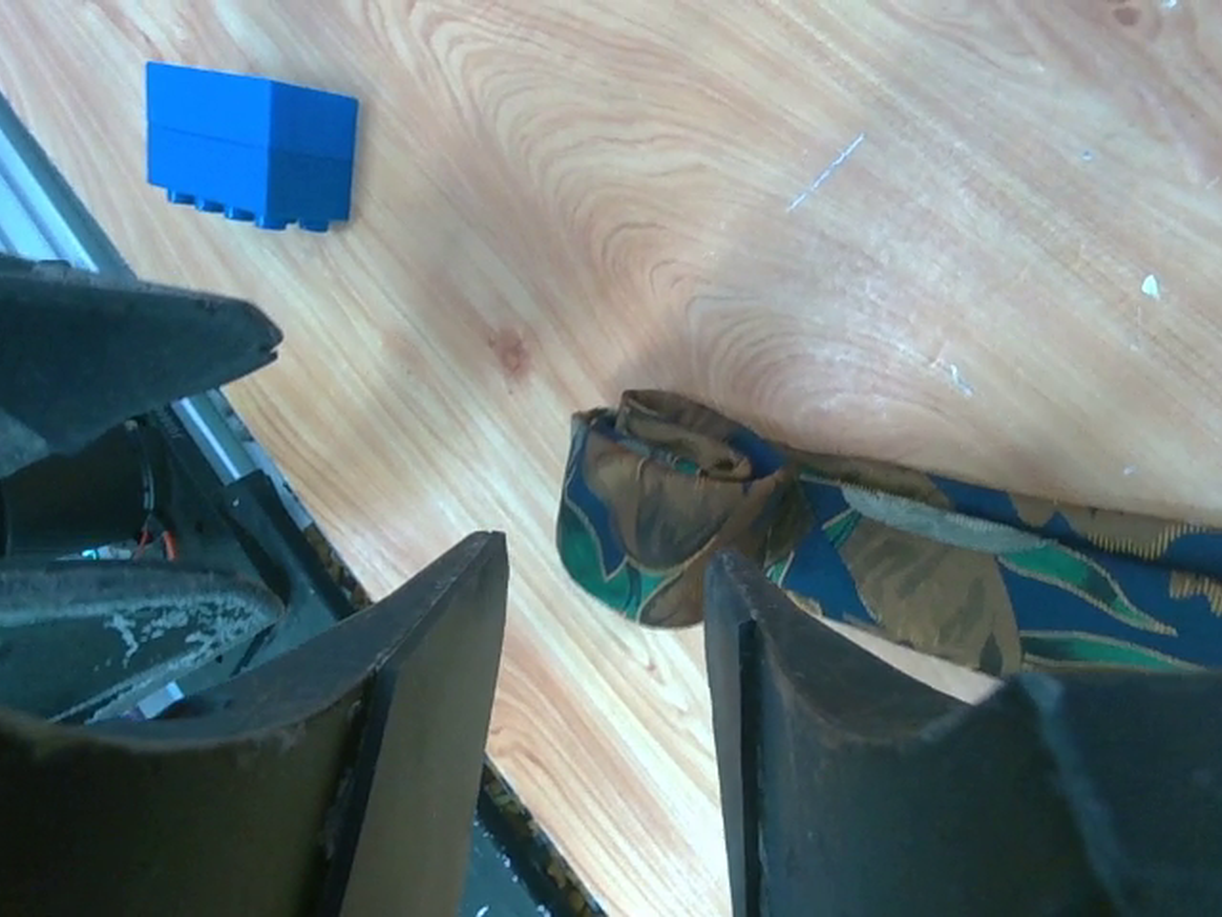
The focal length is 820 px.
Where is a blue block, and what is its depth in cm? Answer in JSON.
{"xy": [273, 190], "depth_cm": 24.5}
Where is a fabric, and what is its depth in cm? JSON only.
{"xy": [1009, 581], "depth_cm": 16.9}
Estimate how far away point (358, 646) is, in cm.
9.2
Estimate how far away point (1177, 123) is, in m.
0.152
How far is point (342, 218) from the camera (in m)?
0.269
